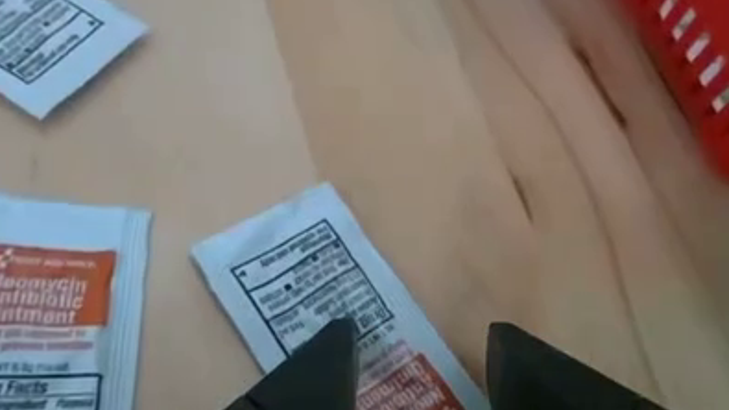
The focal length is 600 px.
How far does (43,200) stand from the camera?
0.111 m

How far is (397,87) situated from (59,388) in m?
0.091

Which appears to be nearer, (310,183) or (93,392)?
(93,392)

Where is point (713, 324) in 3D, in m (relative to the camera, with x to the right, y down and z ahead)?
(0.075, 0.026, 0.128)

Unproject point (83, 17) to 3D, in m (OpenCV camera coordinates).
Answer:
(-0.060, -0.040, 0.130)

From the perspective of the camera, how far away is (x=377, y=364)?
4.32 inches

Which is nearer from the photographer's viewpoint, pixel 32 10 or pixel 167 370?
pixel 167 370

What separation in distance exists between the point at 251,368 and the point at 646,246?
0.090m

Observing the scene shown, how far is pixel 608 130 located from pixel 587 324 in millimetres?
51

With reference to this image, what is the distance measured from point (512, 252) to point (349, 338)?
4.6 centimetres

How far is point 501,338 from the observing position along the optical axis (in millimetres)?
97

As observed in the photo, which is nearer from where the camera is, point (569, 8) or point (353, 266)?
point (353, 266)

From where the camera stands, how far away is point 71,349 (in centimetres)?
10.0

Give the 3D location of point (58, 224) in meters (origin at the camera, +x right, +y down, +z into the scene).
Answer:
(-0.056, 0.004, 0.110)

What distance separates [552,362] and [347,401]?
3.1 cm

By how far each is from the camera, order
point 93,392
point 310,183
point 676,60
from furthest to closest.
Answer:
point 676,60 → point 310,183 → point 93,392

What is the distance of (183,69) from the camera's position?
0.130 meters

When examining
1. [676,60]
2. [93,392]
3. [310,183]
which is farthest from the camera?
[676,60]

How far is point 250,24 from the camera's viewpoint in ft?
0.456

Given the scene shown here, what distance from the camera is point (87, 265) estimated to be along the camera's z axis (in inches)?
4.23

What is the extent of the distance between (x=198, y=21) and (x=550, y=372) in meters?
0.105

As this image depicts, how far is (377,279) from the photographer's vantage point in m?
0.117

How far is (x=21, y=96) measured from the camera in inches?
4.69
